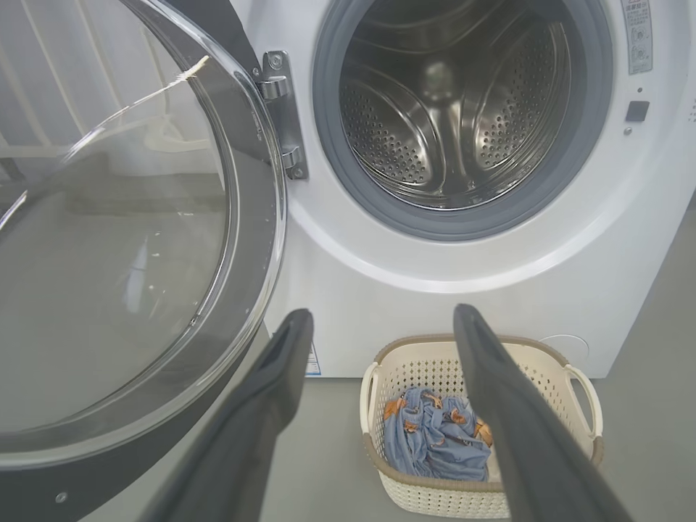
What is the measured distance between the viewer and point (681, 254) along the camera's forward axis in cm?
84.8

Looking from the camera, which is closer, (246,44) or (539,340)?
(246,44)

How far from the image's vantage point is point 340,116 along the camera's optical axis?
0.395 meters

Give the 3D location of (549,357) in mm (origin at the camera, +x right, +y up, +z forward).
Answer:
(285, -139, 483)

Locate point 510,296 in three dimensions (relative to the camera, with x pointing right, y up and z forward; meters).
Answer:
(0.228, -0.051, 0.483)

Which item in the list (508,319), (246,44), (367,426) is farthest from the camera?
(508,319)

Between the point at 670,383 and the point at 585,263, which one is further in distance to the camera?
the point at 670,383

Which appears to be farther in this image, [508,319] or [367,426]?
[508,319]

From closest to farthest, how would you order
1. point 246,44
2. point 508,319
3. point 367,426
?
point 246,44
point 367,426
point 508,319

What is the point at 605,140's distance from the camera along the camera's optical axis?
364mm

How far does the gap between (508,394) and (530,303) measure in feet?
1.544

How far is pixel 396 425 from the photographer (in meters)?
0.489

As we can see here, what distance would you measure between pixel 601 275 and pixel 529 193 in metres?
0.159

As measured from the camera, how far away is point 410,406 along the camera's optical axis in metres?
0.515

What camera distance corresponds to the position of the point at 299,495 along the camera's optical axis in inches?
19.48

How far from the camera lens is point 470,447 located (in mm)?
458

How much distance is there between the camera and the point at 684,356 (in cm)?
58.6

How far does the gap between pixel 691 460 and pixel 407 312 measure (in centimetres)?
45.5

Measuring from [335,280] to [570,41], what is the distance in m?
0.388

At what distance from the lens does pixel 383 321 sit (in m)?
0.538

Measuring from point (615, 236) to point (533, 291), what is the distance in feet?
0.406

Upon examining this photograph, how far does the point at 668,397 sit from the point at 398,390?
44.9cm

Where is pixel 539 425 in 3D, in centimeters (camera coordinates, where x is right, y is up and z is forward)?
(3.6, -3.1, 6.4)
